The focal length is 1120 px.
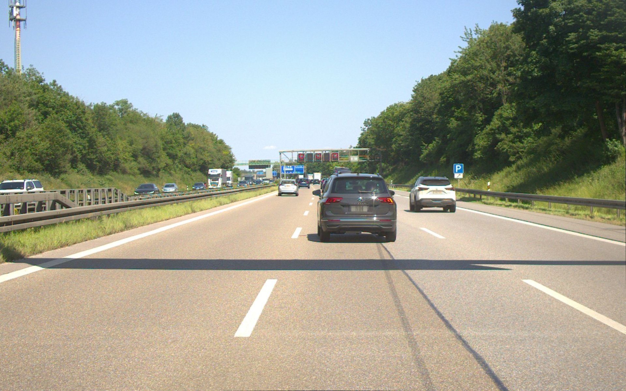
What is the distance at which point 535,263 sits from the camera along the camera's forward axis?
20.0 meters

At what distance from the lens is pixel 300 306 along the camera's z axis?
13340 mm

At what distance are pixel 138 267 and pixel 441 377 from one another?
35.7 feet

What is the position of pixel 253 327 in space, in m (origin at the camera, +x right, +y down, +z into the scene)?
(-0.58, 1.38, 11.35)

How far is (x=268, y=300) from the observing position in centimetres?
1390

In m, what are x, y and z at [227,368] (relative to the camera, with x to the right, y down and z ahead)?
(-0.67, 1.41, 8.96)

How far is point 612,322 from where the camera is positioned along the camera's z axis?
11957 mm

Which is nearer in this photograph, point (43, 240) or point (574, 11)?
point (43, 240)

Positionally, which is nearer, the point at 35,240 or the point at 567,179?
the point at 35,240

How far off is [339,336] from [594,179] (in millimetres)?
57856

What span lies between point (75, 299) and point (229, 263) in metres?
5.99

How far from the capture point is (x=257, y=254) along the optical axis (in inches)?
865

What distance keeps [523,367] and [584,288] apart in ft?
22.1

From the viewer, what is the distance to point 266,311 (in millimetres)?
12779

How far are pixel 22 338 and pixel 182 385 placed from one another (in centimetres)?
290

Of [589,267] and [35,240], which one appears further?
[35,240]

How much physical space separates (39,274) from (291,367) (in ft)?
30.4

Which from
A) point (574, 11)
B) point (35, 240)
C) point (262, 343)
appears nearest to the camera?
point (262, 343)

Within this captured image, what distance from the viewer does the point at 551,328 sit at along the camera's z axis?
1135 centimetres

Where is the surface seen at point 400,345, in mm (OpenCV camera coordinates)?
(813, 1388, 10143)

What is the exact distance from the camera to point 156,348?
32.8 feet

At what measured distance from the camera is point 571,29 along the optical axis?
68125 mm

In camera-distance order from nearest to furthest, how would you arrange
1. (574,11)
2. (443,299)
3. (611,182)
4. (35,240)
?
1. (443,299)
2. (35,240)
3. (611,182)
4. (574,11)
